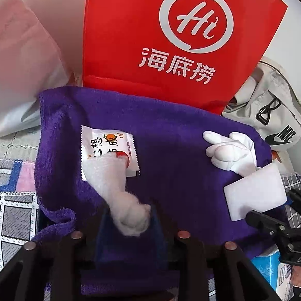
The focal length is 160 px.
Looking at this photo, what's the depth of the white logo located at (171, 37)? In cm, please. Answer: 13.7 centimetres
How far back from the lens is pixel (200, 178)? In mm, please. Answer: 197 millimetres
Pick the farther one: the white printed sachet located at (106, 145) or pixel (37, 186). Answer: The white printed sachet located at (106, 145)
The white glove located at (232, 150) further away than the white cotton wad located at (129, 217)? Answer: Yes
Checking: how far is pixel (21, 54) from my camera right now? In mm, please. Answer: 86 millimetres
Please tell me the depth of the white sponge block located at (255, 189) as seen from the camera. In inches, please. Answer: 5.8 inches
